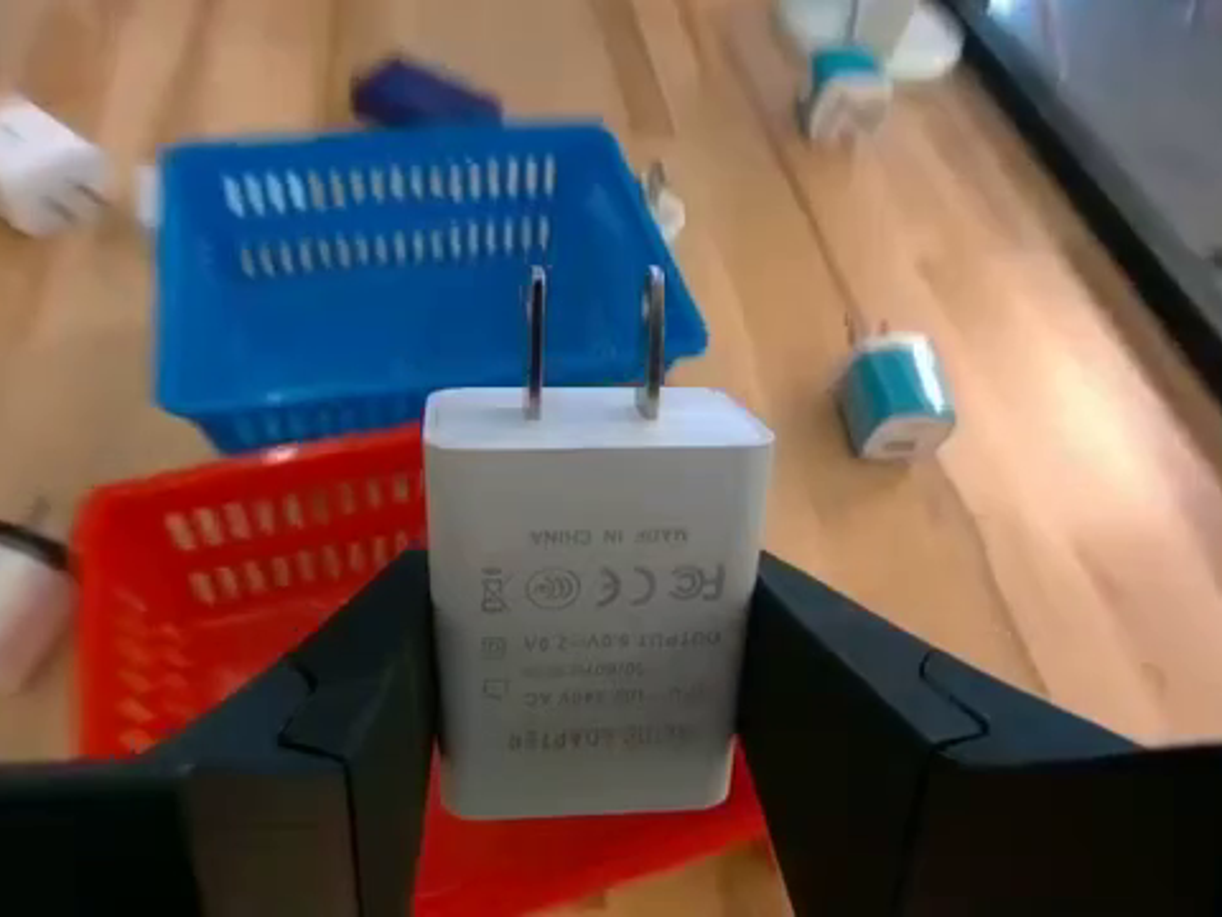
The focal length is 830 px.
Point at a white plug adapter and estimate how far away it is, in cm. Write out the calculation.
Position in the image: (591, 487)
Edges: (431, 551), (759, 536)
Size in pixels = sqrt((759 - 431)^2 + (551 - 536)^2) = 328 px
True size: about 3.5 cm
Depth = focal length * true size / size in pixels = 830 * 3.5 / 328 = 8.9 cm
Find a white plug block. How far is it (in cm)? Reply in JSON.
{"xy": [31, 166], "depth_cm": 30.4}
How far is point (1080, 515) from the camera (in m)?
0.292
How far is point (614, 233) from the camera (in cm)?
28.9
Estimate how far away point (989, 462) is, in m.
0.302
